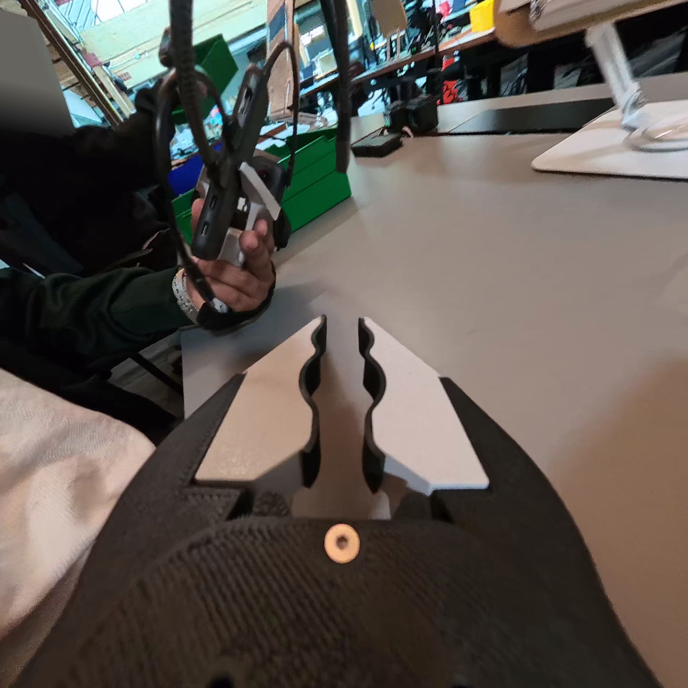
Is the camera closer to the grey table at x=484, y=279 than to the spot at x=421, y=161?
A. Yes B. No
A
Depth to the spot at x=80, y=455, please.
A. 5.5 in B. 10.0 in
B
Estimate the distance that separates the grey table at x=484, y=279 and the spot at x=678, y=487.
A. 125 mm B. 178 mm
B
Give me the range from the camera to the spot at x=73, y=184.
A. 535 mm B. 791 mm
B
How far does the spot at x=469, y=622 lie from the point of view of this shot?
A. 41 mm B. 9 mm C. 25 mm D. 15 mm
A
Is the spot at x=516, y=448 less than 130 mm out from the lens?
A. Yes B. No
A
